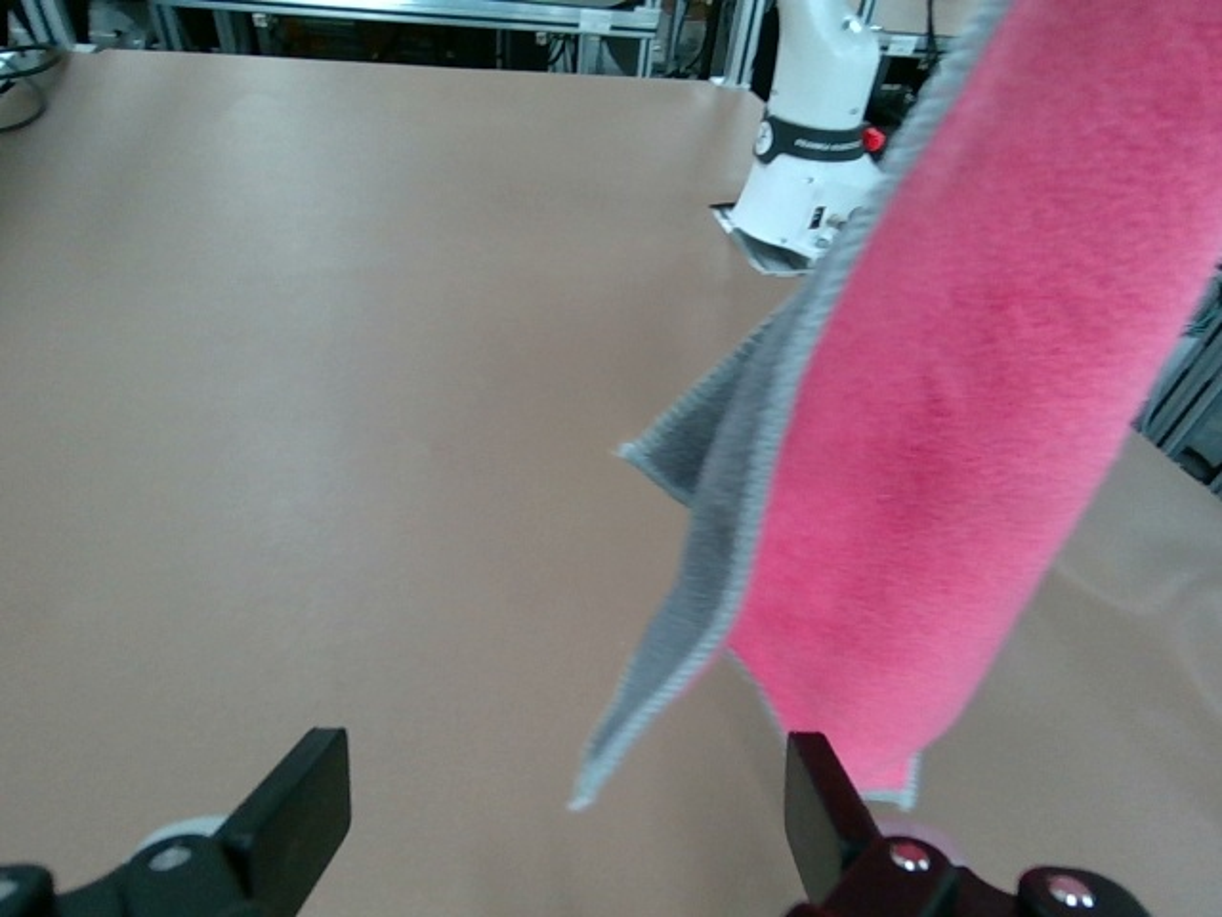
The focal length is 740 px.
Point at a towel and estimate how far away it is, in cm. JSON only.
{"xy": [957, 478], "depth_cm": 19.2}
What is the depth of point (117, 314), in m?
0.662
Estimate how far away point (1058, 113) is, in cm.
15.5
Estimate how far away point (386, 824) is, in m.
0.374
